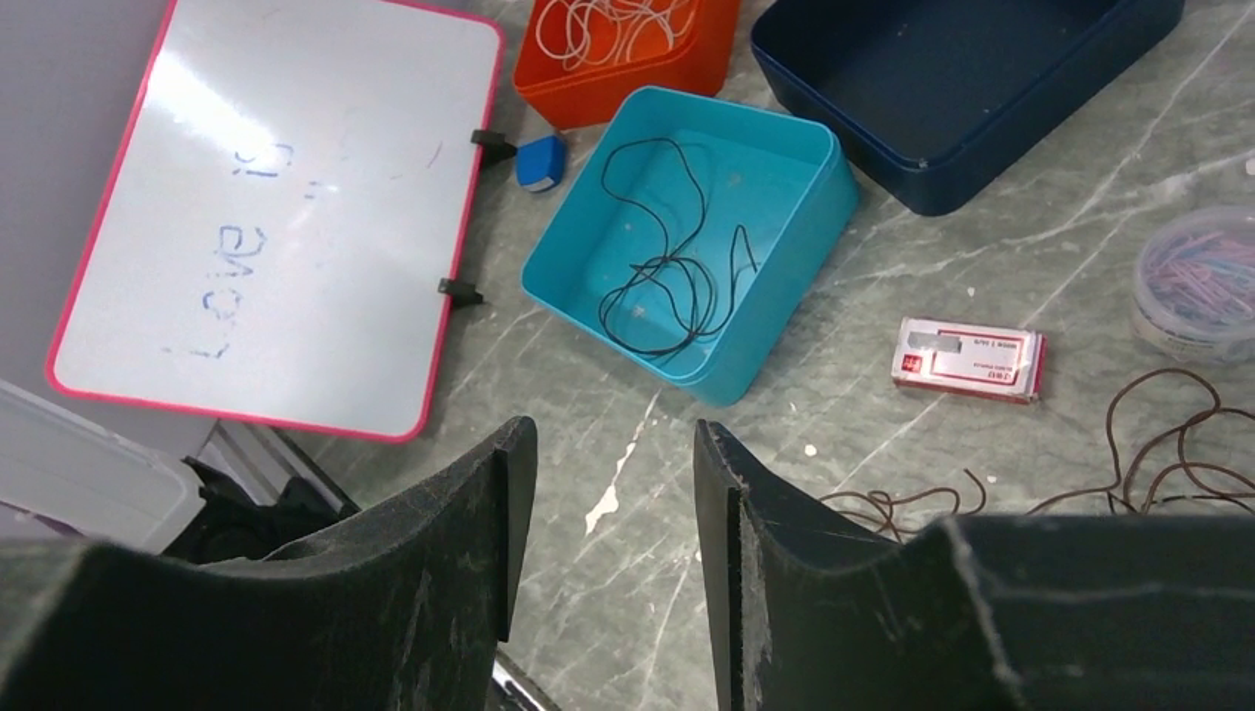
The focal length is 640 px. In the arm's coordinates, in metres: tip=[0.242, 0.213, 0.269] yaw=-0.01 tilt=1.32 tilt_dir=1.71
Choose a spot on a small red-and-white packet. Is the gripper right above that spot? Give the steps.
Small red-and-white packet: at (961, 359)
Where the gripper would land: (861, 548)
Error right in the image ≈ 0.069 m
Error up in the image ≈ 0.094 m
Image right, in the arm's axes = (cos(yaw), sin(yaw)) = (cos(-0.01), sin(-0.01)) = (1.000, -0.010)
Image up, in the arm's axes = (-sin(yaw), cos(yaw)) = (0.010, 1.000)
Move = error right × image right + error up × image up = 0.069 × (1.000, -0.010) + 0.094 × (0.010, 1.000) = (0.070, 0.093) m
Target = tip + move = (0.242, 0.213) + (0.070, 0.093) = (0.312, 0.306) m
Length of the move = √(0.070² + 0.093²) = 0.116 m
Lined up (within 0.02 m)? 0.116 ≥ 0.02, so no
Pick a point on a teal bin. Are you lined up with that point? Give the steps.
Teal bin: at (685, 243)
Where the gripper would land: (861, 548)
Error right in the image ≈ -0.097 m
Error up in the image ≈ 0.223 m
Image right, in the arm's axes = (cos(yaw), sin(yaw)) = (cos(-0.01), sin(-0.01)) = (1.000, -0.010)
Image up, in the arm's axes = (-sin(yaw), cos(yaw)) = (0.010, 1.000)
Move = error right × image right + error up × image up = -0.097 × (1.000, -0.010) + 0.223 × (0.010, 1.000) = (-0.095, 0.224) m
Target = tip + move = (0.242, 0.213) + (-0.095, 0.224) = (0.147, 0.437) m
Length of the move = √((-0.095)² + 0.224²) = 0.243 m
Lined up (within 0.02 m)? 0.243 ≥ 0.02, so no
